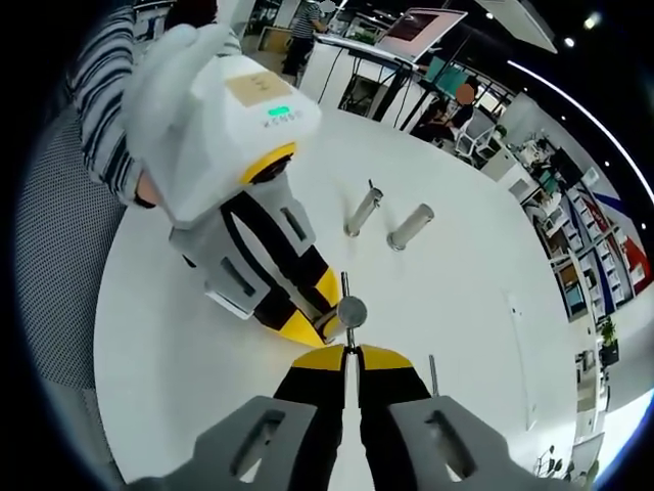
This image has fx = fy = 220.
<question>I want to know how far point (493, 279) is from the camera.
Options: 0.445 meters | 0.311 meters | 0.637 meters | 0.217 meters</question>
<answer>0.311 meters</answer>
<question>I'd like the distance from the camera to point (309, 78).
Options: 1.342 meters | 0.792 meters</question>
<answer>1.342 meters</answer>
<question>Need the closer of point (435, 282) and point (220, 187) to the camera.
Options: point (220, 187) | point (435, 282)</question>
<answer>point (220, 187)</answer>
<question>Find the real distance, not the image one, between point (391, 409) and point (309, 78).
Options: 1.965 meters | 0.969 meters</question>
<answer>1.965 meters</answer>
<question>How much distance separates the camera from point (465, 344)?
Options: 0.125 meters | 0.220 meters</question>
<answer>0.220 meters</answer>
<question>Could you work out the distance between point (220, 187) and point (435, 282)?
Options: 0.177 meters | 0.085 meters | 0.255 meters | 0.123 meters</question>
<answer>0.255 meters</answer>
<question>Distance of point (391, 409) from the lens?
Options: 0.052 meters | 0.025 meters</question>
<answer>0.052 meters</answer>
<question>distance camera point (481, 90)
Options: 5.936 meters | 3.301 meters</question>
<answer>3.301 meters</answer>
